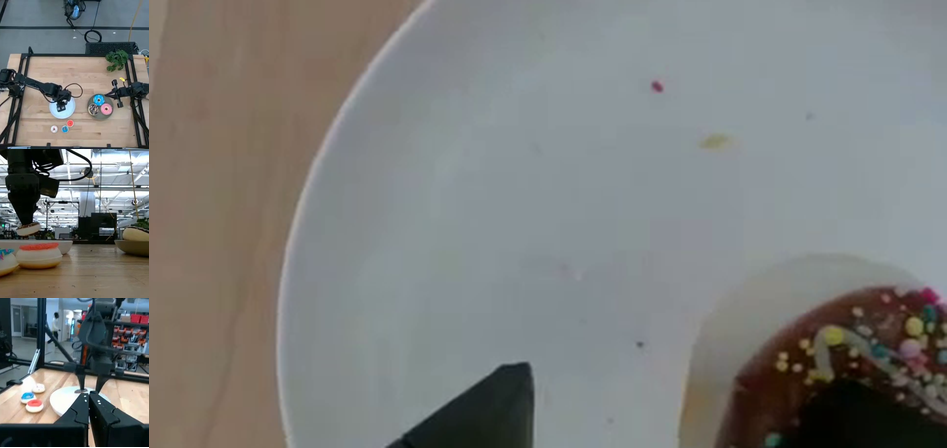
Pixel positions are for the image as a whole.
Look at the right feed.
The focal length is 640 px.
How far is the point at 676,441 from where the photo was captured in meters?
0.145

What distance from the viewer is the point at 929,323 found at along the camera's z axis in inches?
3.72

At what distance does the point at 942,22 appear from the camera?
130 mm

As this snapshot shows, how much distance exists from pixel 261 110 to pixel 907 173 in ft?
0.470

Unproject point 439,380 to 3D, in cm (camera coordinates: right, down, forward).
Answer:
(-2.4, 3.6, 14.3)

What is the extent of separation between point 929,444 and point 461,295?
98mm

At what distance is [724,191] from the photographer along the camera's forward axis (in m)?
0.139

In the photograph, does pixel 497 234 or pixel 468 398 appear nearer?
pixel 468 398

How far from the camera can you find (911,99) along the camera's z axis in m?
0.135

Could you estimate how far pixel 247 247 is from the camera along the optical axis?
0.480 feet

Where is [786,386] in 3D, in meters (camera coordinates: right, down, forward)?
(0.035, 0.024, 0.090)

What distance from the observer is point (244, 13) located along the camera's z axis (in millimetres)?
141

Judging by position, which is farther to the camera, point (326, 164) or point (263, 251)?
point (263, 251)

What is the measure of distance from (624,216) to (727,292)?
0.096 ft

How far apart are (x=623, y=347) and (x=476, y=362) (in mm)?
34

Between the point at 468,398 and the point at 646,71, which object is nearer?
the point at 468,398

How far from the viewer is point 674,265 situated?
0.141 m
